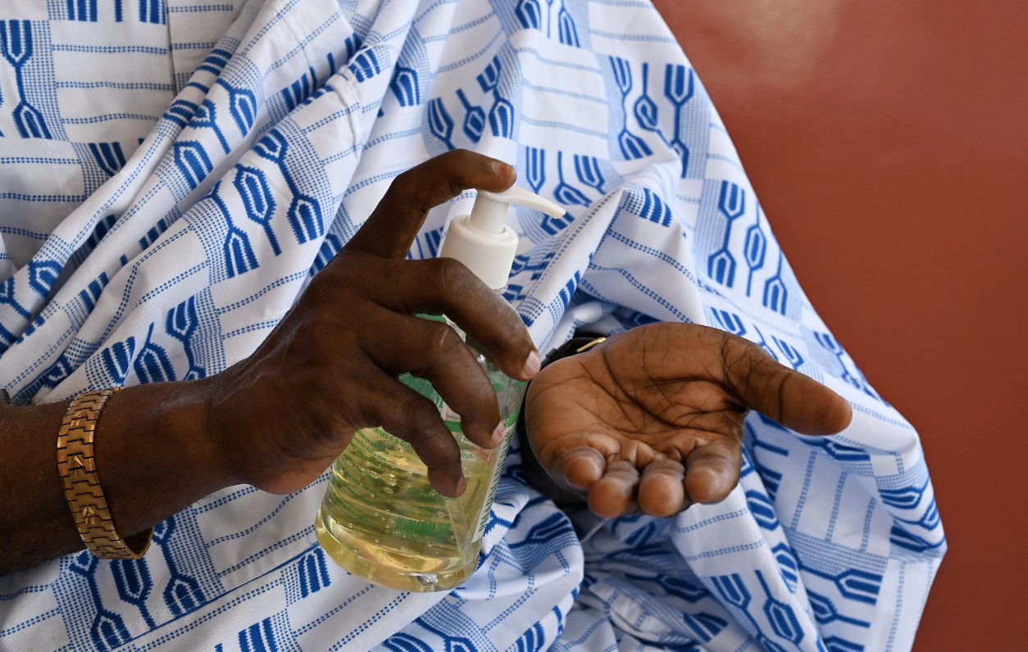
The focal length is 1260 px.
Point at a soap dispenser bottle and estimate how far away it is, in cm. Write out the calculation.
Pixel: (392, 473)
Edge pixels: (383, 584), (515, 187)
Span in pixels = √((515 − 383)² + (584 − 187)²) = 418 px
True span ≈ 18.5 cm
Distance = focal length × true span ÷ span in pixels = 1260 × 18.5 ÷ 418 = 55.8 cm
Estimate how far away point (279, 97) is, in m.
0.71
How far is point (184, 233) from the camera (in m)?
0.64
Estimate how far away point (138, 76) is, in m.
0.70
